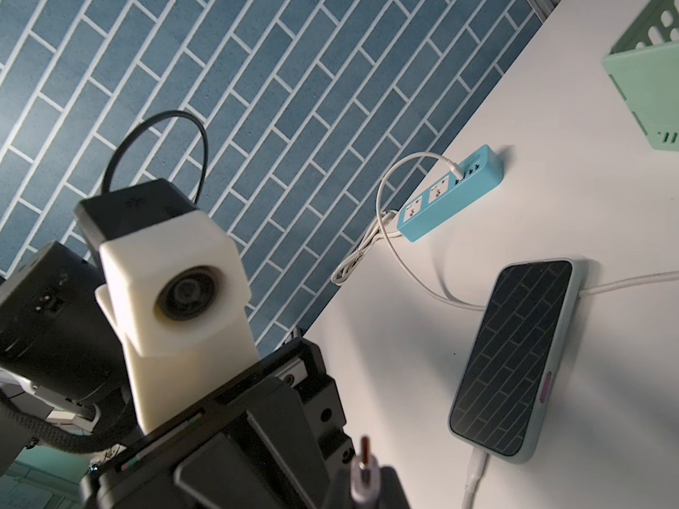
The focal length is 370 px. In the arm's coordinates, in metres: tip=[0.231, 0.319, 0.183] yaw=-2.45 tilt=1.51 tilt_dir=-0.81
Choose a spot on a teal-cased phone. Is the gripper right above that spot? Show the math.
Teal-cased phone: at (516, 352)
Where the gripper would land: below the image
Error right in the image: about 0.008 m
Error up in the image: about 0.152 m
Image right, in the arm's axes = (cos(yaw), sin(yaw)) = (cos(-2.45), sin(-2.45)) = (-0.770, -0.638)
Image up, in the arm's axes = (-sin(yaw), cos(yaw)) = (0.638, -0.770)
Move = error right * image right + error up * image up = 0.008 * (-0.770, -0.638) + 0.152 * (0.638, -0.770) = (0.091, -0.122) m
New position = tip + move = (0.231, 0.319) + (0.091, -0.122) = (0.322, 0.197) m
Distance to move = sqrt(0.091^2 + (-0.122)^2) = 0.152 m
Lined up (within 0.02 m)? 0.152 >= 0.02, so no
